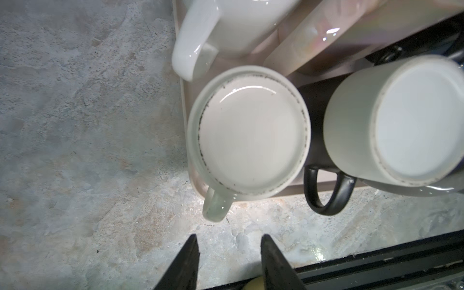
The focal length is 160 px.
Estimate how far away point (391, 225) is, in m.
0.220
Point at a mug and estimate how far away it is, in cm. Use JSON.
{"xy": [249, 126], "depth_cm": 10.5}
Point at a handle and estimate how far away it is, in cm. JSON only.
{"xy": [194, 53], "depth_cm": 10.3}
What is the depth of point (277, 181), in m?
0.112
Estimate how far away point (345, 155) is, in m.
0.104
